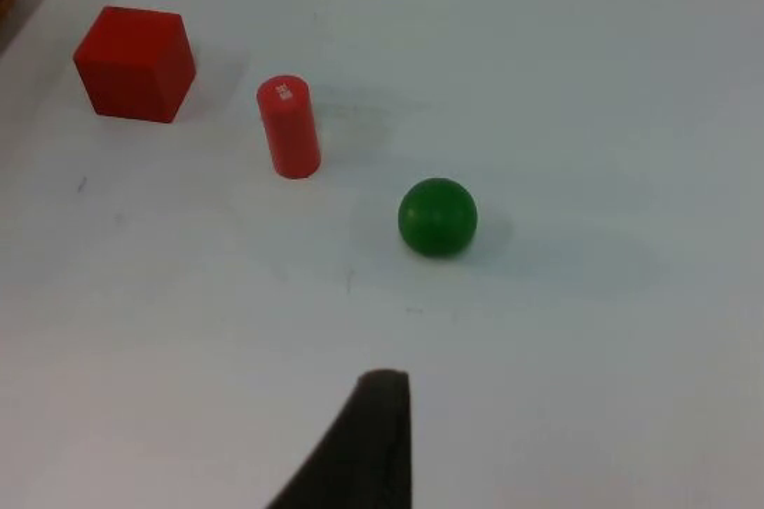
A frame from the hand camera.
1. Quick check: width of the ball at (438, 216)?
4.2 cm
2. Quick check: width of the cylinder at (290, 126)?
2.8 cm
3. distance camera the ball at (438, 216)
45.1 cm
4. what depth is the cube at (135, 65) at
50.4 cm
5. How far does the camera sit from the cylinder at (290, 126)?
47.7 cm
